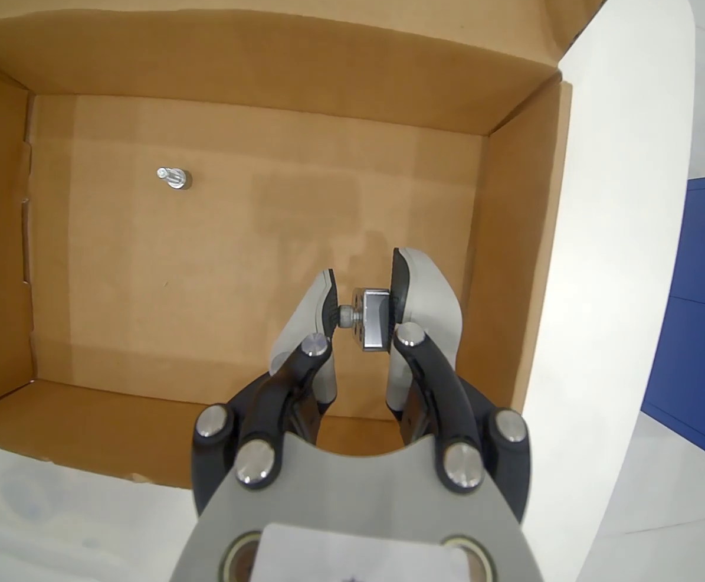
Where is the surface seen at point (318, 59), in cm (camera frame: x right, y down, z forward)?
(-1.5, -11.0, 12.4)

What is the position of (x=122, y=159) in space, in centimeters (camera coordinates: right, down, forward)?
(-14.6, -8.3, 16.8)

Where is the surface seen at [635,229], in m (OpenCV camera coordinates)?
(0.205, -0.044, 0.190)

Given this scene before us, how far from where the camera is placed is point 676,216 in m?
0.188

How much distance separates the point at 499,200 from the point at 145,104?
0.226 m

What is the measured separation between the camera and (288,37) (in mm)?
113

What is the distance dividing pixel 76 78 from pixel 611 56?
1.139ft

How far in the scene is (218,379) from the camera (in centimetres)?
19.7

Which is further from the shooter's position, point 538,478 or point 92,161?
point 538,478

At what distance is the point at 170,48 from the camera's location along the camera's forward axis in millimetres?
122

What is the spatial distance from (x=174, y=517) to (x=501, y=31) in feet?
1.234

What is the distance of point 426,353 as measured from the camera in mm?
85

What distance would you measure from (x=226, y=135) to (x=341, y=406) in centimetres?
19.5

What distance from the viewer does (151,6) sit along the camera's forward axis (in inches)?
3.95

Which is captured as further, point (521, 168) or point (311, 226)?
point (311, 226)

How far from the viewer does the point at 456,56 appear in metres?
0.114

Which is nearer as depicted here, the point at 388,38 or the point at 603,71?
the point at 388,38

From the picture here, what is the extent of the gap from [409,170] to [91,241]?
0.215 metres

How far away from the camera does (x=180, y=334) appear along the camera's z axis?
0.623 ft

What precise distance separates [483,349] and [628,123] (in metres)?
0.191

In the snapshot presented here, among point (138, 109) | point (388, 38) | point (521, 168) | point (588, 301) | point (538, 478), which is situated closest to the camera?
point (388, 38)

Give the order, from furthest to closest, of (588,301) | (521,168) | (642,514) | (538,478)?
(642,514)
(538,478)
(588,301)
(521,168)

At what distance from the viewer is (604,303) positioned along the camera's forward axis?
0.199m
